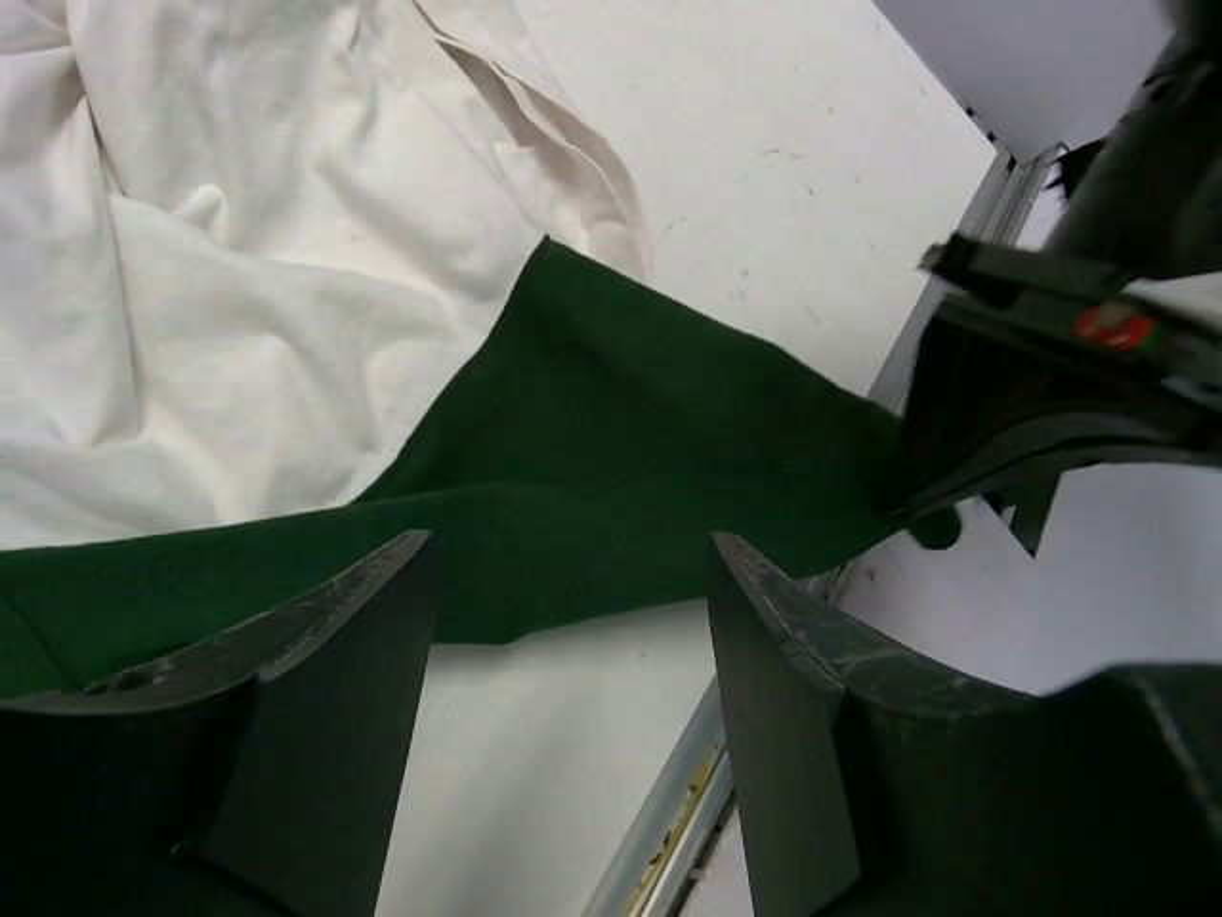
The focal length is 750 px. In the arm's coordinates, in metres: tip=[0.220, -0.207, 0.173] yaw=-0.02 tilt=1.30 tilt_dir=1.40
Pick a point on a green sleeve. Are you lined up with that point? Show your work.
Green sleeve: pixel (631, 459)
Spot straight below the gripper: (385, 647)
Offset right in the picture ≈ 0.098 m
Offset up in the picture ≈ 0.090 m
Picture right, in the arm's axes = (cos(yaw), sin(yaw)) = (cos(-0.02), sin(-0.02)) = (1.000, -0.020)
Picture up, in the arm's axes = (-sin(yaw), cos(yaw)) = (0.020, 1.000)
Move = offset right × picture right + offset up × picture up = 0.098 × (1.000, -0.020) + 0.090 × (0.020, 1.000) = (0.100, 0.088) m
New position = tip + move = (0.220, -0.207) + (0.100, 0.088) = (0.320, -0.119) m
Distance to move = √(0.100² + 0.088²) = 0.133 m
Lined up (within 0.02 m)? 0.133 ≥ 0.02, so no
